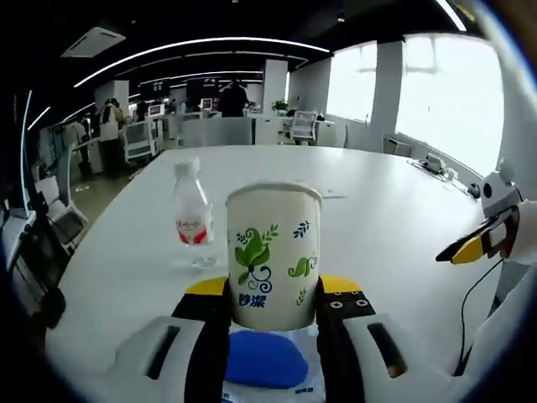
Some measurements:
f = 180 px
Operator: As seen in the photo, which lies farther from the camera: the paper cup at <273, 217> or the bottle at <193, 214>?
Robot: bottle
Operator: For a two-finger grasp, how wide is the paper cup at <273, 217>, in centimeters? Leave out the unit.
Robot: 5.2
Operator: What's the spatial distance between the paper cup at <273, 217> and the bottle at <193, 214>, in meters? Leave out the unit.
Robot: 0.152
